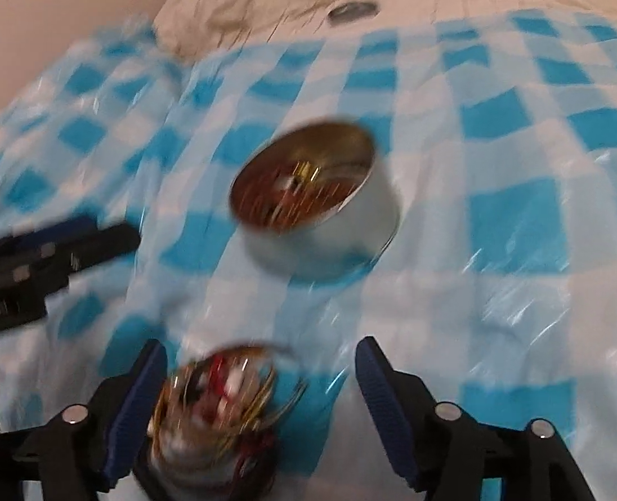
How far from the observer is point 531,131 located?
18.5 cm

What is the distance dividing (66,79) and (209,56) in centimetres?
24.1

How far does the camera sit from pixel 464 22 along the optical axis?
375 millimetres

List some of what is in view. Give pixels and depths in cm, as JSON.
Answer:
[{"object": "small container", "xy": [219, 421], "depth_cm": 14.3}]

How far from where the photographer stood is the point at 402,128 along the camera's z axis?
0.858 ft

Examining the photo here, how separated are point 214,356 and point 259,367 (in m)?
0.028

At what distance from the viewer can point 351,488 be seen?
0.372 feet

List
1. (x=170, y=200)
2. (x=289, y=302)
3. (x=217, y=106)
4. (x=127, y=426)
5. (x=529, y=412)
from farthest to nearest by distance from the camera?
(x=217, y=106), (x=170, y=200), (x=289, y=302), (x=529, y=412), (x=127, y=426)

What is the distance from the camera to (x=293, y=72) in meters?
0.411

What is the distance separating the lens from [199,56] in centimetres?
65.0

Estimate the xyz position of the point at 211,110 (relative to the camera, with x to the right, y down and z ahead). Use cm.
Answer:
(-10.9, -16.6, 37.1)

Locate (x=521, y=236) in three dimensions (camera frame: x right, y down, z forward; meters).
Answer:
(0.109, -0.008, 0.153)

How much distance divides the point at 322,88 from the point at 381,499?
1.219 ft

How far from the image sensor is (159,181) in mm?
318

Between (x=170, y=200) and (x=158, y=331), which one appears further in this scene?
(x=170, y=200)

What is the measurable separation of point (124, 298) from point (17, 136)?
13.78 inches

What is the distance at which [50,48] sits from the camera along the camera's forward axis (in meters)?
0.568

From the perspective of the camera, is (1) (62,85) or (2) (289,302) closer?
(2) (289,302)
